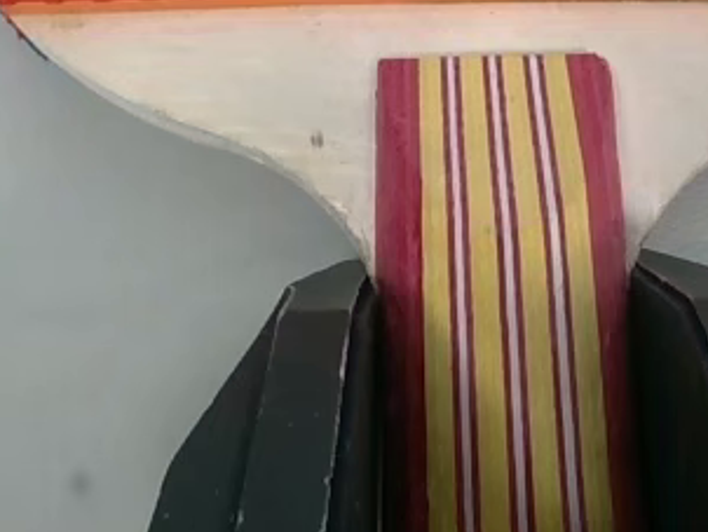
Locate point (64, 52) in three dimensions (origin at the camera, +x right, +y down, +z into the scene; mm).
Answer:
(-32, -24, 101)

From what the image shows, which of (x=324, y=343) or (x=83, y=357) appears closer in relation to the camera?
(x=324, y=343)

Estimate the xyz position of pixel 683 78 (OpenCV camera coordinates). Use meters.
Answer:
(0.036, -0.021, 0.099)

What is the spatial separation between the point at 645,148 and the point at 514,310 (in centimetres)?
2.6

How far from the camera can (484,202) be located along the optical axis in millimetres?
89

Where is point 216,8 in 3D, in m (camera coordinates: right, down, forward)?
(-0.015, -0.029, 0.102)

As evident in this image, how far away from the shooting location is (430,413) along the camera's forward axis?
84 millimetres

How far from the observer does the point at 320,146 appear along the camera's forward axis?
0.320 feet

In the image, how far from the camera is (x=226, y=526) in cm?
6.4

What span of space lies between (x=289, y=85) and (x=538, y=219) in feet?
0.102

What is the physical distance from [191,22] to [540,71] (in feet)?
0.127

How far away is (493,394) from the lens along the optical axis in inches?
3.26

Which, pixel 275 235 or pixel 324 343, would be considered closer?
pixel 324 343

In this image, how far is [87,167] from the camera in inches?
4.61

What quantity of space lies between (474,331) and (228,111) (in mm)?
36

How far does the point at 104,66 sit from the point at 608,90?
0.180 feet

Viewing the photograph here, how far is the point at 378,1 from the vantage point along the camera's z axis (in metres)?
0.102

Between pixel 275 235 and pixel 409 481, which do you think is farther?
pixel 275 235

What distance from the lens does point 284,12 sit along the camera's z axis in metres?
0.102

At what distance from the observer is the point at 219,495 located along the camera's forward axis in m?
0.066
